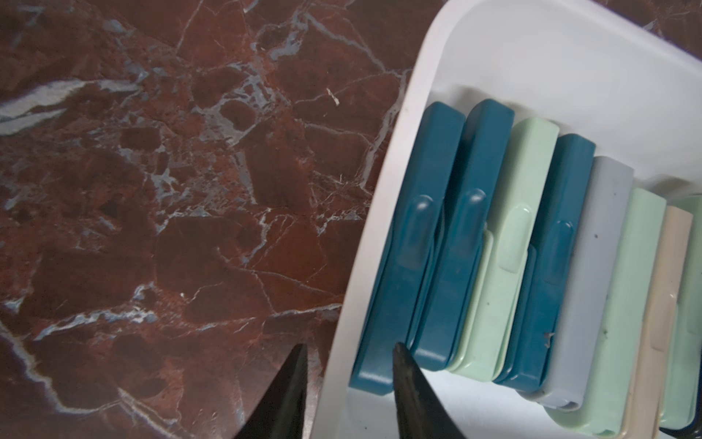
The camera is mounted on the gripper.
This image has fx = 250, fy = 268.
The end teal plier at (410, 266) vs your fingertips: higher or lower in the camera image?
The end teal plier at (410, 266) is higher in the camera image.
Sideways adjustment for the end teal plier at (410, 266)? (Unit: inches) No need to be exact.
Roughly 1in right.
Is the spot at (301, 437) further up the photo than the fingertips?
No.
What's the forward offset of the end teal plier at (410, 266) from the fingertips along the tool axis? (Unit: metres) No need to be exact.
The end teal plier at (410, 266): 0.03m.
